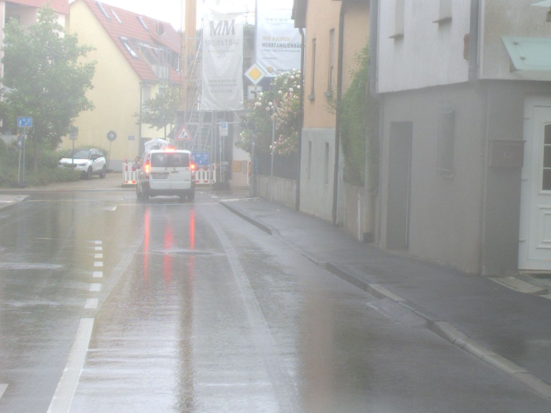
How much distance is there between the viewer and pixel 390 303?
1591 cm

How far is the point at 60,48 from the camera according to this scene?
7513 centimetres

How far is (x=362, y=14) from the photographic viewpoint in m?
31.8

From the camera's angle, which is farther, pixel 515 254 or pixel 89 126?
pixel 89 126

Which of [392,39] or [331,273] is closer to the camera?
[331,273]

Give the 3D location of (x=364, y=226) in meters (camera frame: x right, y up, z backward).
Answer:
(1.71, -0.39, -29.51)

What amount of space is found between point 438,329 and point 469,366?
2.53 m

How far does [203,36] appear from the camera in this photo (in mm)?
78620

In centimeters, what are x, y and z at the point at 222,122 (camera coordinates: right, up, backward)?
(-248, 394, -7163)

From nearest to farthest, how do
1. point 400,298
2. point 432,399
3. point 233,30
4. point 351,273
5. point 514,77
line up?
point 432,399 < point 400,298 < point 514,77 < point 351,273 < point 233,30

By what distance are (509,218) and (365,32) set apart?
14.3m

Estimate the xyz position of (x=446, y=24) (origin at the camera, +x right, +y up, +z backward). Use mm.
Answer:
(2334, 2465, -20882)

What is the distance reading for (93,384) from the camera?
10.4 metres

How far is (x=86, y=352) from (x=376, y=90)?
1553 cm

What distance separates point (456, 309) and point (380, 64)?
1232cm

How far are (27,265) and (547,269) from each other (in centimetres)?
5572

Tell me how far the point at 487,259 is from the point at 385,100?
26.2 feet

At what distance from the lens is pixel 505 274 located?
18062 mm

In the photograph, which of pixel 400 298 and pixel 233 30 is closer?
pixel 400 298

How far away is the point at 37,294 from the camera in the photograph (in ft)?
236

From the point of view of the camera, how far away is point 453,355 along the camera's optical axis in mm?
11960

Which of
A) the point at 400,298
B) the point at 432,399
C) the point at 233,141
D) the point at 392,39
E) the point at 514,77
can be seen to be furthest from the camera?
the point at 233,141

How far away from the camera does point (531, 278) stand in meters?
17.7
